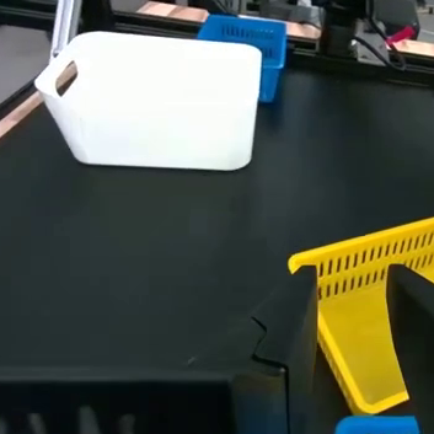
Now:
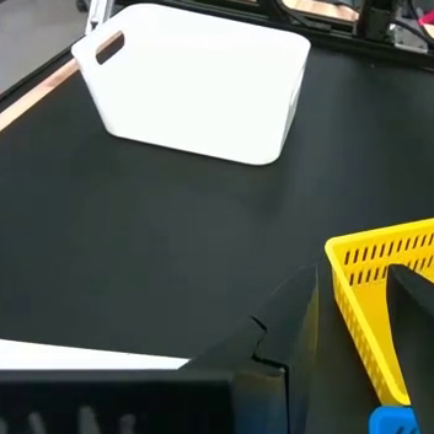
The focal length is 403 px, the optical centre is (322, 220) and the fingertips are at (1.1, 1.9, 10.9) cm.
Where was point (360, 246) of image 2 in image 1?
[325, 259]
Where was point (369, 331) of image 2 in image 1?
[334, 344]
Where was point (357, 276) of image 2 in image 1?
[325, 289]
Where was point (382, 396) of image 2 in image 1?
[353, 406]
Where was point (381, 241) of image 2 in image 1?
[347, 253]
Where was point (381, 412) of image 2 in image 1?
[347, 422]
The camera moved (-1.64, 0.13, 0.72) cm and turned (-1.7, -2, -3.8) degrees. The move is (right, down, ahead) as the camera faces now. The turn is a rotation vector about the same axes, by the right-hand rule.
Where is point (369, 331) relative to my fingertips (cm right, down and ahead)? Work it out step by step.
Same point in image 1: (334, 344)
Lens distortion: small
Corrected for the turn = (334, 344) rotated by (1.7, 2, 3.8) degrees = (340, 332)
Parallax in x = 340 − 369 = -29 px
Pixels from centre = 340 − 322 = 18 px
Depth = (focal length × move right − pixels from centre × move ahead) ÷ parallax = (403 × (-1.64) − 18 × 0.72) ÷ (-29) = (-660.92 − 12.96) ÷ (-29) = -673.88 ÷ (-29) = 23.2 cm
Right of the camera = (x − centre x) × depth ÷ focal length = (369 − 322) × 23.2 ÷ 403 = 2.7 cm
Down from the camera = (y − centre y) × depth ÷ focal length = (331 − 220) × 23.2 ÷ 403 = 6.4 cm
Offset = (right, down, depth) − fingertips = (2.7, 6.4, 23.2) − (1.1, 1.9, 10.9) = (1.6, 4.5, 12.3) cm
Between the fingers? no
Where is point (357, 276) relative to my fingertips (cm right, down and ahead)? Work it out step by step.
Same point in image 1: (325, 289)
Lens distortion: small
Corrected for the turn = (325, 289) rotated by (1.7, 2, 3.8) degrees = (335, 277)
Parallax in x = 335 − 357 = -22 px
Pixels from centre = 335 − 322 = 13 px
Depth = (focal length × move right − pixels from centre × move ahead) ÷ parallax = (403 × (-1.64) − 13 × 0.72) ÷ (-22) = (-660.92 − 9.36) ÷ (-22) = -670.28 ÷ (-22) = 30.5 cm
Right of the camera = (x − centre x) × depth ÷ focal length = (357 − 322) × 30.5 ÷ 403 = 2.6 cm
Down from the camera = (y − centre y) × depth ÷ focal length = (276 − 220) × 30.5 ÷ 403 = 4.2 cm
Offset = (right, down, depth) − fingertips = (2.6, 4.2, 30.5) − (1.1, 1.9, 10.9) = (1.5, 2.3, 19.6) cm
Between the fingers? no
